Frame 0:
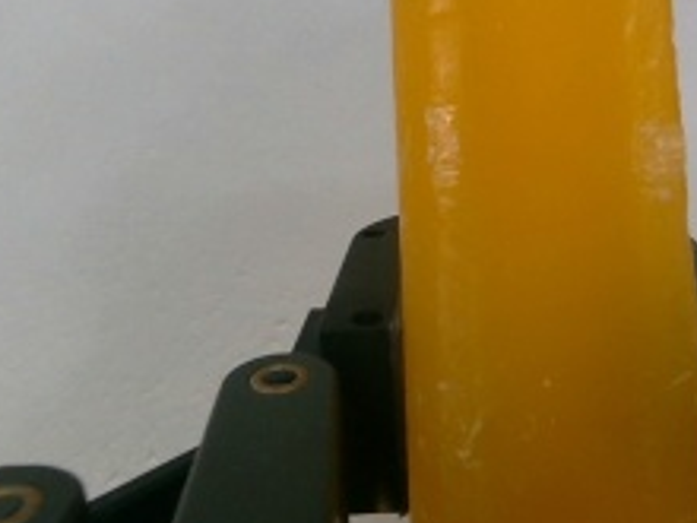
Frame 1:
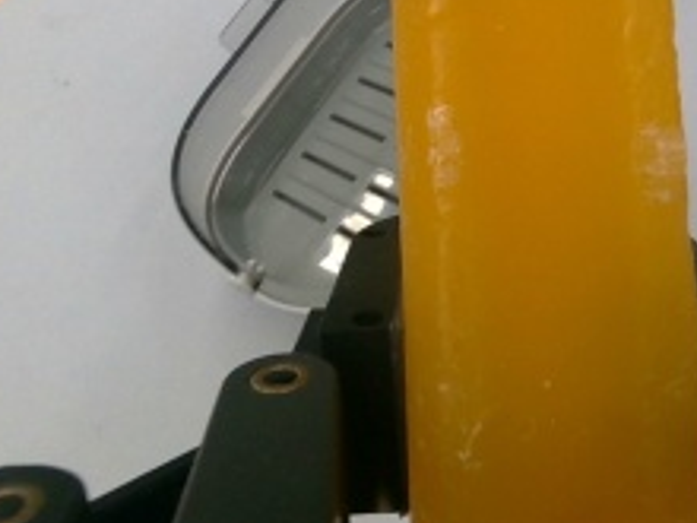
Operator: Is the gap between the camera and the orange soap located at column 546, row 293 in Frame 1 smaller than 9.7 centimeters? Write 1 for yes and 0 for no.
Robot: 1
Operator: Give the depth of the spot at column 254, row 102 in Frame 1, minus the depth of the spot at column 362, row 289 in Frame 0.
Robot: 14.6 centimeters.
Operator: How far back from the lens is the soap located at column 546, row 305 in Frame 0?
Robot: ~7.3 centimeters.
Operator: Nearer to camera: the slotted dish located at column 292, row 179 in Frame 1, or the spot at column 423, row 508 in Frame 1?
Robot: The spot at column 423, row 508 in Frame 1.
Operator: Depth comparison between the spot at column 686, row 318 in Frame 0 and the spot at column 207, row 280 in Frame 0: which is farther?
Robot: The spot at column 207, row 280 in Frame 0.
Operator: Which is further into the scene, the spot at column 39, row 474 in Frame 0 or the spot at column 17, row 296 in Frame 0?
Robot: The spot at column 17, row 296 in Frame 0.
